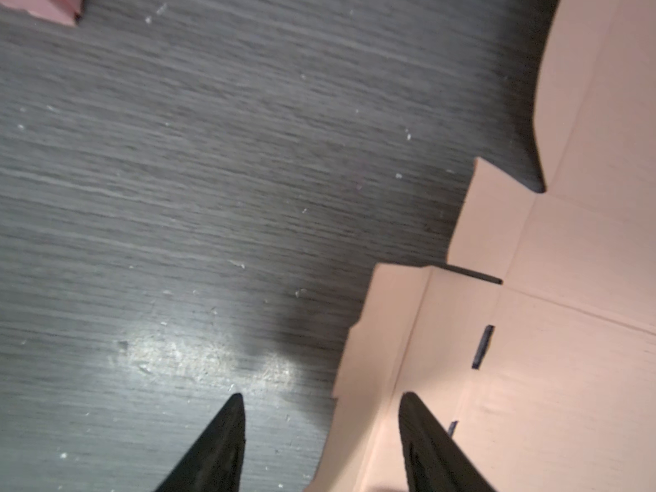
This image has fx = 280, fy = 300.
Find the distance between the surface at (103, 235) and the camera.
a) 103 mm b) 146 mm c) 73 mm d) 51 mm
a
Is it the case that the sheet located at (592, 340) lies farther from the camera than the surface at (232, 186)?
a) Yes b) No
a
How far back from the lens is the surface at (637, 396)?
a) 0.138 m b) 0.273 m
a
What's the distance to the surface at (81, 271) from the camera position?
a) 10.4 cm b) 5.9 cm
a
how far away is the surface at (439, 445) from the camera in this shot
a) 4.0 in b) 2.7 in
b
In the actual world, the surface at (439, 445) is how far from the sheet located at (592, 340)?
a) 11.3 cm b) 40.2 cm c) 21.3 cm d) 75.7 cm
a
